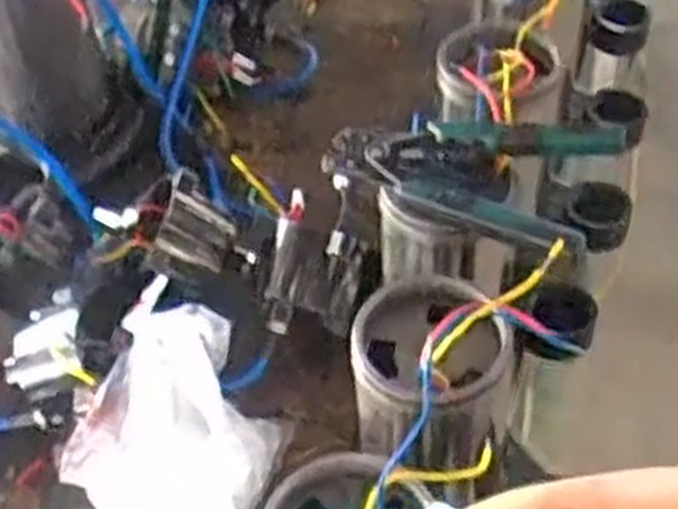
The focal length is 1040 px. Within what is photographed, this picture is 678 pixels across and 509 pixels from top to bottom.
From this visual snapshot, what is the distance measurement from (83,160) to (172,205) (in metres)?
0.165

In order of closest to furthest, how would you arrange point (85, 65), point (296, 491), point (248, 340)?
point (296, 491), point (248, 340), point (85, 65)

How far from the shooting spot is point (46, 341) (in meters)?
0.709

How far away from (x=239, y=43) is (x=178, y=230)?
0.256m

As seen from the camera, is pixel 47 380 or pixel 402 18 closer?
pixel 47 380

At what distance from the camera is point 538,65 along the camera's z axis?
0.732 m

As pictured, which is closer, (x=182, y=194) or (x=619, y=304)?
(x=182, y=194)

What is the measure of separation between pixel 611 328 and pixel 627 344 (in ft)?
0.173

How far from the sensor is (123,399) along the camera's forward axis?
0.688 meters

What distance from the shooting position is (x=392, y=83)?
3.321ft

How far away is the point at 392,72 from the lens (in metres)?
1.017

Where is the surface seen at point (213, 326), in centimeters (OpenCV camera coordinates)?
(-8.1, 4.7, 68.3)

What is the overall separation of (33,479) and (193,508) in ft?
0.395

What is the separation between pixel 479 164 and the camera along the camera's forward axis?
65.2 centimetres

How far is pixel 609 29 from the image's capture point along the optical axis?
0.969m

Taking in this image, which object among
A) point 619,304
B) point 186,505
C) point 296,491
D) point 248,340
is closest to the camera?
point 296,491

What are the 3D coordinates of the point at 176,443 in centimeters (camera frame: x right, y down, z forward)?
(-10.4, 12.2, 67.7)

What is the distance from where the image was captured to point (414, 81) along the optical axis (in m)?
1.023

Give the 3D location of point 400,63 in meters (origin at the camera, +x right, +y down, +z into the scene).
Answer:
(0.061, -0.187, 1.026)

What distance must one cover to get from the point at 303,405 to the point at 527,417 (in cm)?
80.5

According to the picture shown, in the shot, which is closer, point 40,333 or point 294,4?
point 40,333

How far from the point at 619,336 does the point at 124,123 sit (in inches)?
46.10

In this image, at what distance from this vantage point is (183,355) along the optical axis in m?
0.673
